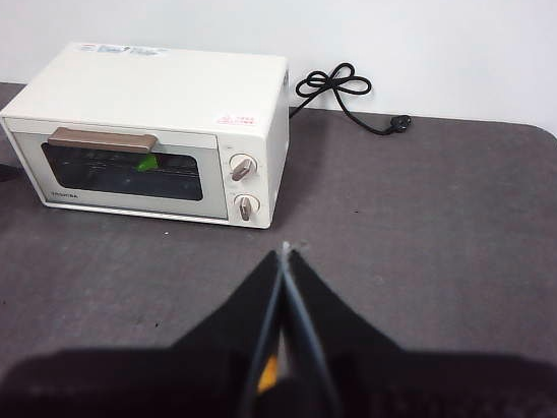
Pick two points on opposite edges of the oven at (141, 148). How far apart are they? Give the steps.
Actual size ≈ 26.4 cm
Endpoints: (135, 215), (152, 47)
Apparent size = √((152 − 135)² + (215 − 47)²) = 169 px
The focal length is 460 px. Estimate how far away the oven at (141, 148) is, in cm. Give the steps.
Distance from the camera = focal length × actual size ÷ apparent size = 460 × 26.4 ÷ 169 = 71.9 cm
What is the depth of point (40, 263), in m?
0.665
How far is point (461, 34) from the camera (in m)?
0.824
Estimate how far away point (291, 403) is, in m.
0.274
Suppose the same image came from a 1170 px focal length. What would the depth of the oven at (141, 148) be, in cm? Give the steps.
Distance from the camera = focal length × actual size ÷ apparent size = 1170 × 26.4 ÷ 169 = 182.8 cm
